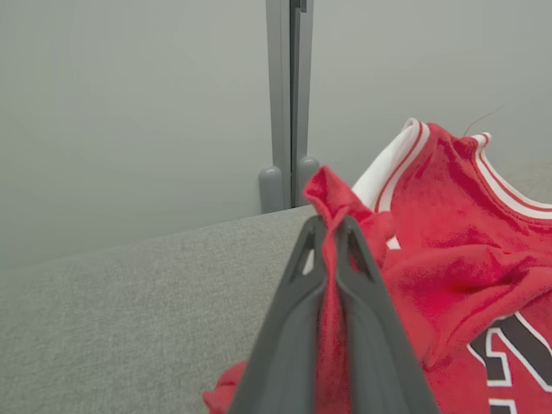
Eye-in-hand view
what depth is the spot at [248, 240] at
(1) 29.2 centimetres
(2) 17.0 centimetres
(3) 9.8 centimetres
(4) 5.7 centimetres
(1)

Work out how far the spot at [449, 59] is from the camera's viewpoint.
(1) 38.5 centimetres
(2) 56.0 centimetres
(2)

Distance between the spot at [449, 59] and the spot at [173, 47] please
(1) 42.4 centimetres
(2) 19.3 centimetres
(1)

